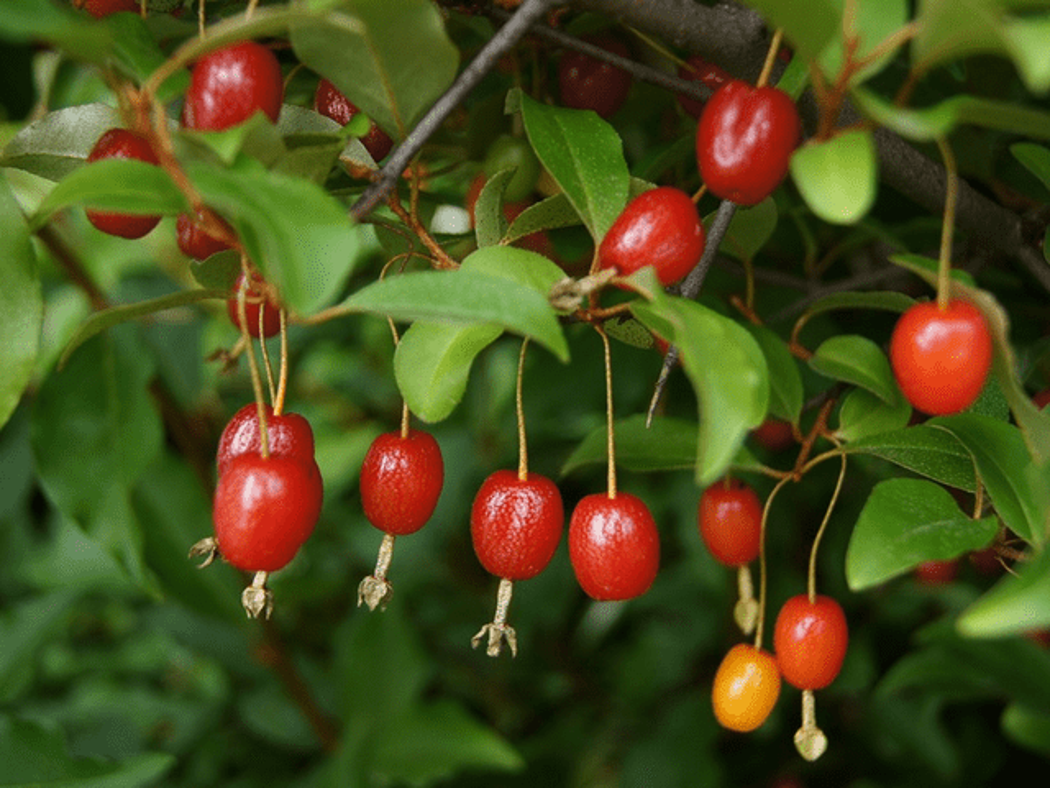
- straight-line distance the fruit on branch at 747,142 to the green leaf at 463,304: 4.7 cm
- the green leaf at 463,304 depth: 19.6 cm
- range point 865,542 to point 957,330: 3.3 cm
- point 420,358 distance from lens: 22.5 cm
